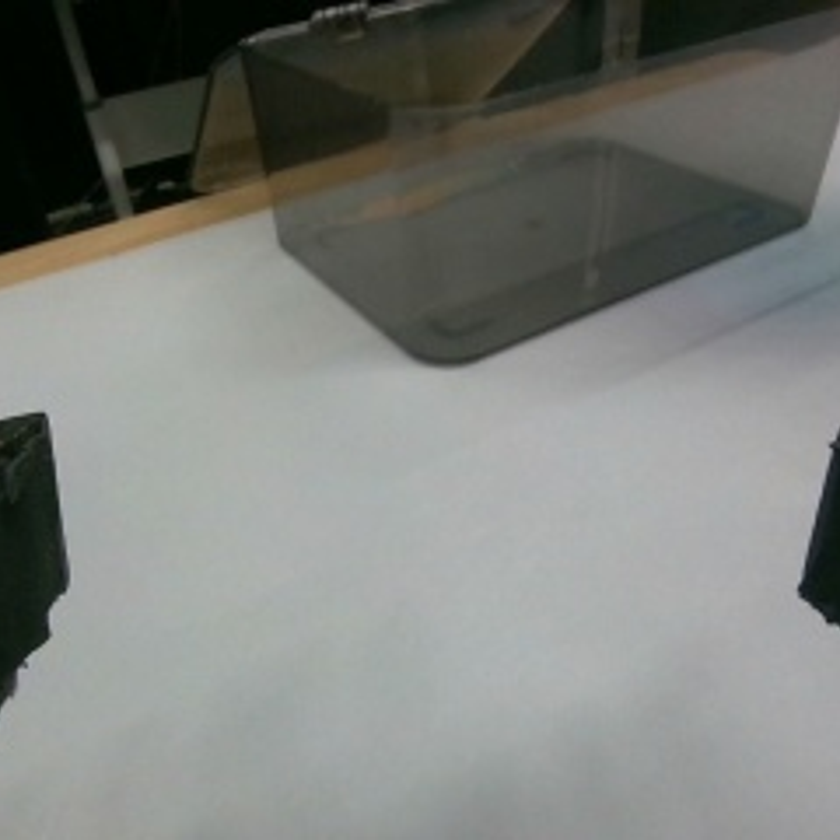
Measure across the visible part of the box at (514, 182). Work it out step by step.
Actual size ≈ 25.1 cm
Edge pixels: (271, 182), (817, 182)
Apparent size = 817 − 271 = 546 px
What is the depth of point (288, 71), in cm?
30.5
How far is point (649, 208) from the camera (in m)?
0.301
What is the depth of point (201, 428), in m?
0.285
